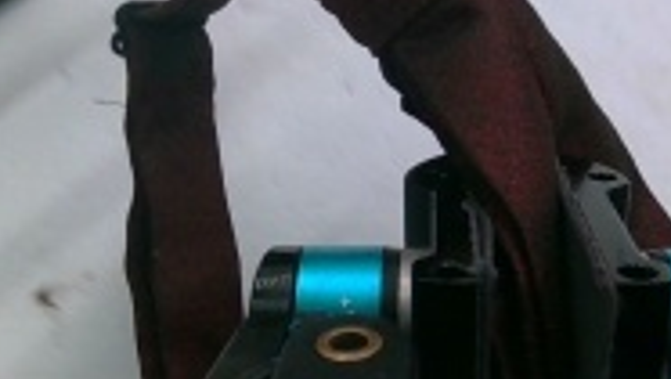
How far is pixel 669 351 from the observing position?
2.94 inches

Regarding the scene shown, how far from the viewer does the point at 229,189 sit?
19.2 centimetres

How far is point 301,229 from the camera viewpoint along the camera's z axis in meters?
0.19

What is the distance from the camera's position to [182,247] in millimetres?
145

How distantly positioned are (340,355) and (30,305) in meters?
0.13

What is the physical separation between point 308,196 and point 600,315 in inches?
4.73

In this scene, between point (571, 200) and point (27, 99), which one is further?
point (27, 99)

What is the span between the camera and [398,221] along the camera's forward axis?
0.19 m

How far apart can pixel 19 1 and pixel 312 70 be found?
78mm

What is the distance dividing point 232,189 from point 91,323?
0.04 m

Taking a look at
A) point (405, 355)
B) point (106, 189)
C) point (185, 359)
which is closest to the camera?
point (405, 355)

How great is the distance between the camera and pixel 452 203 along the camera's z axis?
9.0 cm

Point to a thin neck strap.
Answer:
(160, 200)

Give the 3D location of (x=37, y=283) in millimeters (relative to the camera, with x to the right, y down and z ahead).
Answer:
(-65, 21, 183)

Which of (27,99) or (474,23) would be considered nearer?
(474,23)

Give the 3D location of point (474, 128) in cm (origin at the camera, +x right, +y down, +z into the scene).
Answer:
(1.5, -0.7, 8.3)

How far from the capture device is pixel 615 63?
20.7 centimetres

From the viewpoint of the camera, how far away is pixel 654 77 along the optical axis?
20.5 cm
